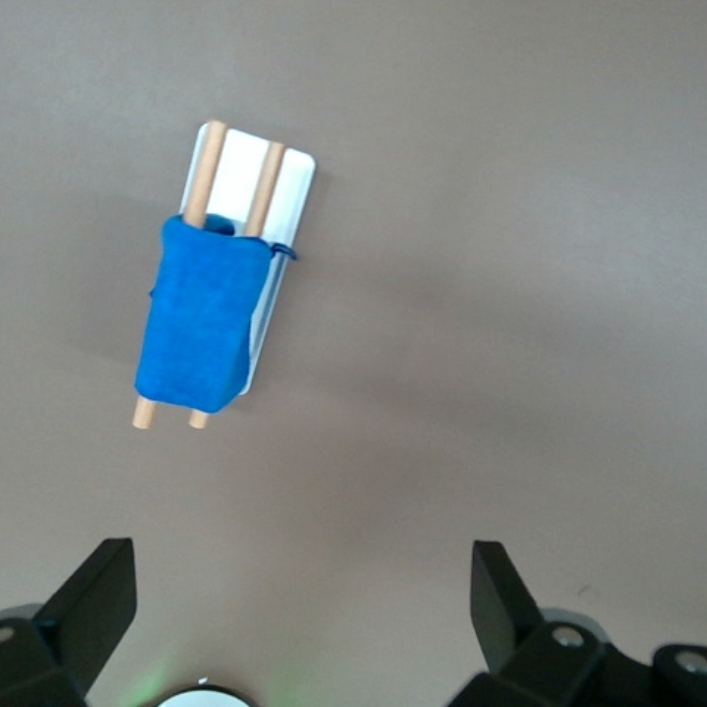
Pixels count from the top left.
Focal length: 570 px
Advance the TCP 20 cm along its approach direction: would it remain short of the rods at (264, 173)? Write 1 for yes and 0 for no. 1
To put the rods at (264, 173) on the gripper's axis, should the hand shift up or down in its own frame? It's up.
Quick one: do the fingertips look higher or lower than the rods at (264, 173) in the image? In the image, the fingertips appear lower than the rods at (264, 173).
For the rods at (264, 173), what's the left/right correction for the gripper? I'd say 4.6 cm left.
